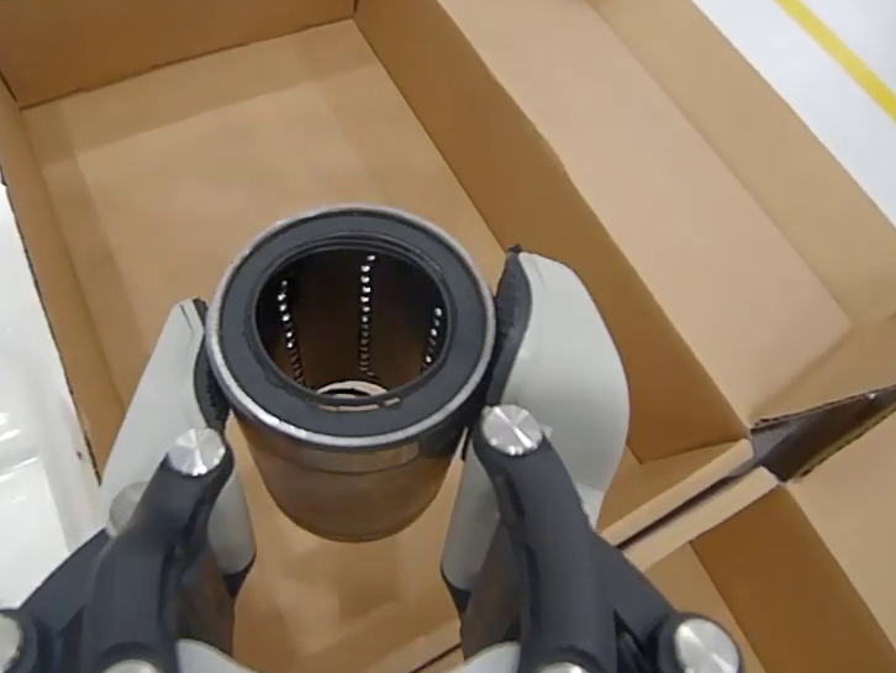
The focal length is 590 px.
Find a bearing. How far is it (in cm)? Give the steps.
Location: (346, 468)
Edges: (240, 424), (494, 305)
Size in pixels = sqrt((494 - 240)^2 + (424 - 305)^2) = 280 px
True size: about 5.1 cm
Distance from the camera = focal length * true size / size in pixels = 590 * 5.1 / 280 = 10.7 cm
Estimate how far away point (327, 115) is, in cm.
33.2
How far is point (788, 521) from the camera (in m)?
0.206
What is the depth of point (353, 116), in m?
0.334
